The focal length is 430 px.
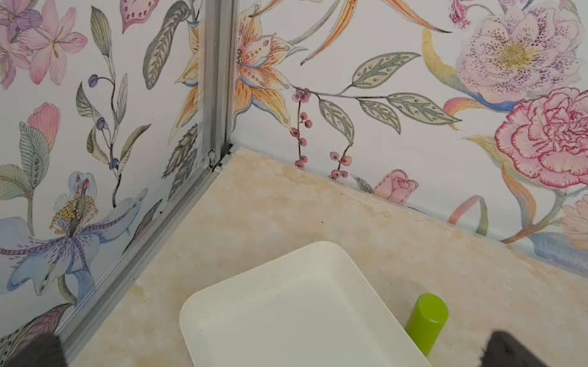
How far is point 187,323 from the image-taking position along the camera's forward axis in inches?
16.82

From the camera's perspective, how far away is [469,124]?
0.534 meters

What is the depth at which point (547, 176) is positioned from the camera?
0.540m

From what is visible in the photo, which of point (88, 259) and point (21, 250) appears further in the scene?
point (88, 259)

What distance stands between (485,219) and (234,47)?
1.342 ft

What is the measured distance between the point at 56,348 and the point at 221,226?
0.441 metres

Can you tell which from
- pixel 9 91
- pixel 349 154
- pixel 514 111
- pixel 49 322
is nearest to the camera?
pixel 9 91

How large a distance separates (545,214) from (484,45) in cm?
23.0

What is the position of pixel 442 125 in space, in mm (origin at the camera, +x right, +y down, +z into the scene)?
(188, -72, 546)

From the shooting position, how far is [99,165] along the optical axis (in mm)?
438

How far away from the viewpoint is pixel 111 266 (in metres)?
0.529

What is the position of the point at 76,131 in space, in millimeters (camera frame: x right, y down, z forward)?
(-203, -46, 386)

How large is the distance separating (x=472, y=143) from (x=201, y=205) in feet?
1.158

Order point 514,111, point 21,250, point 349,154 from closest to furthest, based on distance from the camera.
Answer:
1. point 21,250
2. point 514,111
3. point 349,154

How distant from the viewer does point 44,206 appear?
0.383 metres

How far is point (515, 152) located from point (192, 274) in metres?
0.407

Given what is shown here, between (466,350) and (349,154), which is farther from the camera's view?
(349,154)

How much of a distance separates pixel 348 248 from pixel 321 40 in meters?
0.248

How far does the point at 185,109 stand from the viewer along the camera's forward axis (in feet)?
1.864

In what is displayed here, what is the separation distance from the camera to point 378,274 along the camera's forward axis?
522 mm

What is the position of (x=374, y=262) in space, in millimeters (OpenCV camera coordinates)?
(95, 84, 533)

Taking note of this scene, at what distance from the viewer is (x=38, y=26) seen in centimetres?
30.2
